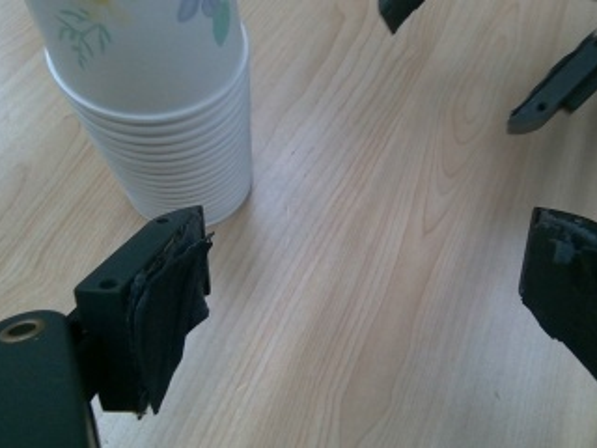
Input: Estimate how far from the lens the spot at pixel column 101, row 42 is.
a. 257 mm
b. 122 mm
Output: b
Input: I need to know which is nearer the camera, the spot at pixel column 329, row 47 or the spot at pixel column 303, row 378.
a. the spot at pixel column 303, row 378
b. the spot at pixel column 329, row 47
Output: a
Input: Now determine: the spot at pixel column 137, row 109 or the spot at pixel column 513, row 155, which is farther from the camera?
a. the spot at pixel column 513, row 155
b. the spot at pixel column 137, row 109
Output: a
